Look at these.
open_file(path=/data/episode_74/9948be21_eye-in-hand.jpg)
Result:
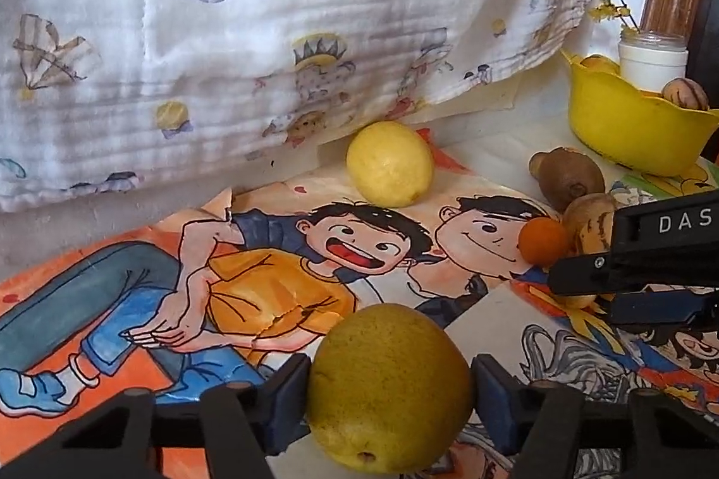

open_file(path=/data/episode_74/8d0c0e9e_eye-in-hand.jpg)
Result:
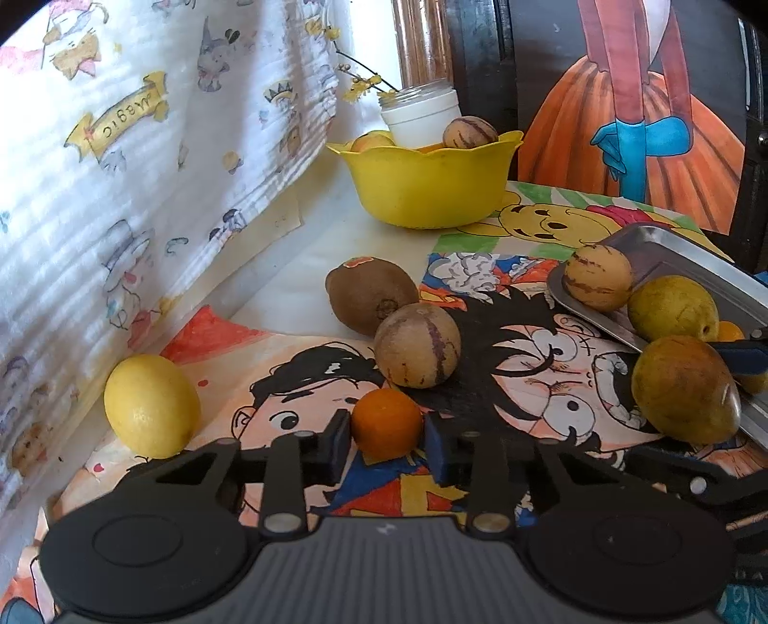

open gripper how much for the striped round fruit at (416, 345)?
0.047 m.

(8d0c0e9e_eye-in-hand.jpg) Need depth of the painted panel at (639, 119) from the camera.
0.499 m.

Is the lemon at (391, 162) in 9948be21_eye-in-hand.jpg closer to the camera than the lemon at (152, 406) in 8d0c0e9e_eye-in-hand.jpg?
Nope.

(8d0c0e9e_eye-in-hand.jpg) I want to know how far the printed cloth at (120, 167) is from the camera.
0.122 m.

